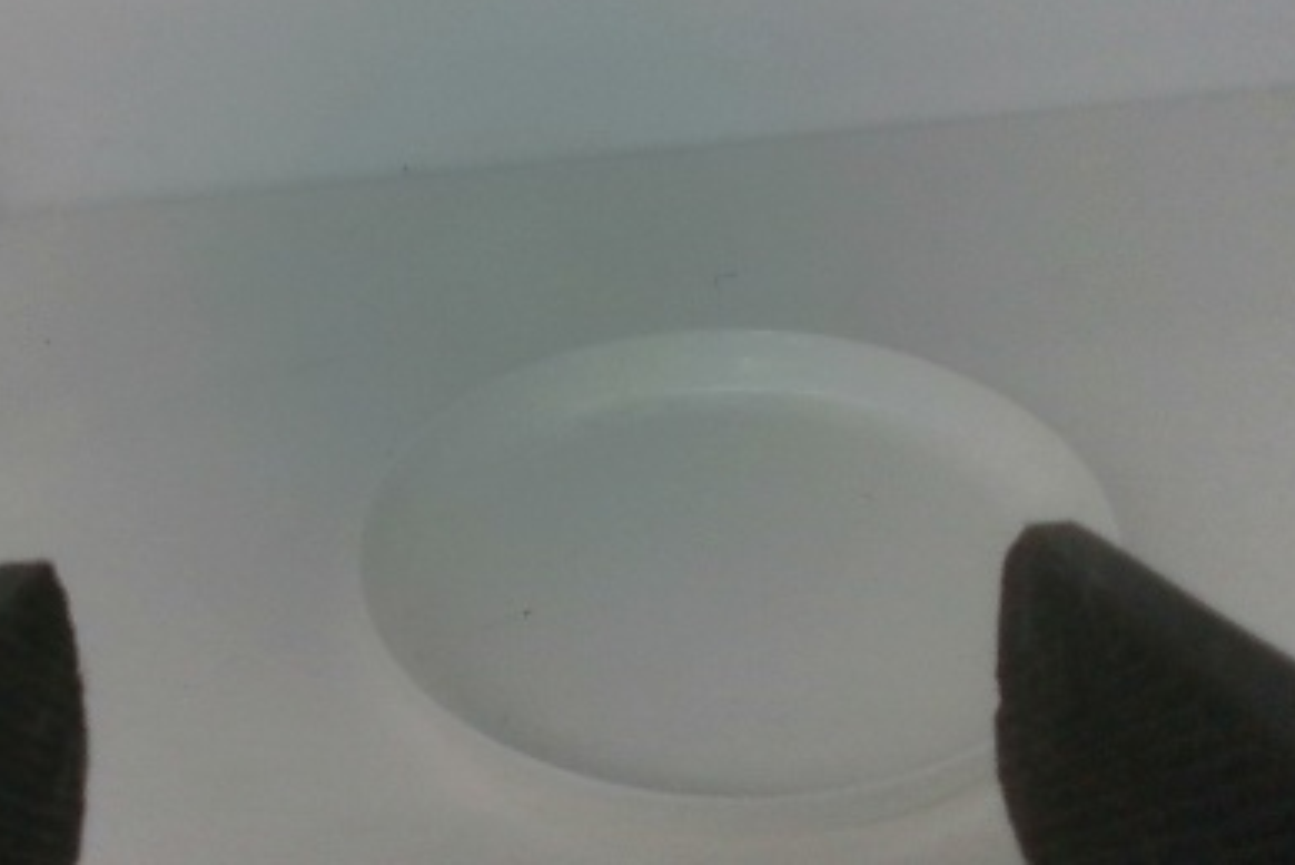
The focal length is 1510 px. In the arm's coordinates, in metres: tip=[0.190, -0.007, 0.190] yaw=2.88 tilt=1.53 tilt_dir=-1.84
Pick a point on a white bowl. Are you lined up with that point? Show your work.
White bowl: at (739, 562)
Going straight down, the gripper lands: below the image
Error right in the image: about 0.048 m
Error up in the image: about 0.227 m
Image right, in the arm's axes = (cos(yaw), sin(yaw)) = (cos(2.88), sin(2.88)) = (-0.966, 0.259)
Image up, in the arm's axes = (-sin(yaw), cos(yaw)) = (-0.259, -0.966)
Move = error right * image right + error up * image up = 0.048 * (-0.966, 0.259) + 0.227 * (-0.259, -0.966) = (-0.105, -0.207) m
Goal = tip + move = (0.190, -0.007) + (-0.105, -0.207) = (0.085, -0.214) m
Distance to move = sqrt((-0.105)^2 + (-0.207)^2) = 0.232 m
Lined up (within 0.02 m)? 0.232 >= 0.02, so no
